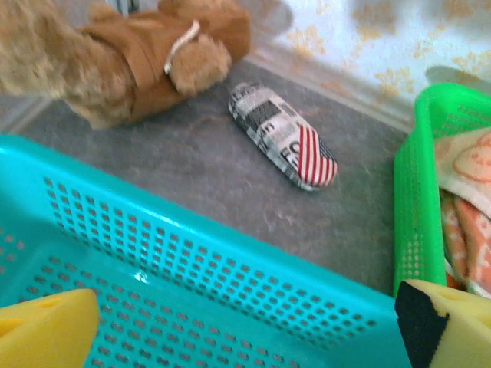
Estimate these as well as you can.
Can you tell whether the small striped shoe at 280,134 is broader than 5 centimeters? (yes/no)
Yes.
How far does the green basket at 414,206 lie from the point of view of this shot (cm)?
30.0 centimeters.
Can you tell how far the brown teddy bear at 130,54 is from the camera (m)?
0.273 meters.
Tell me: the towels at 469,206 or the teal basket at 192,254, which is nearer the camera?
The teal basket.
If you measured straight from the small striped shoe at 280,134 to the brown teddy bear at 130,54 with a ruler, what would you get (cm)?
17.2 centimeters.
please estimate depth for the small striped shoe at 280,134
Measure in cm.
34.2 centimeters.
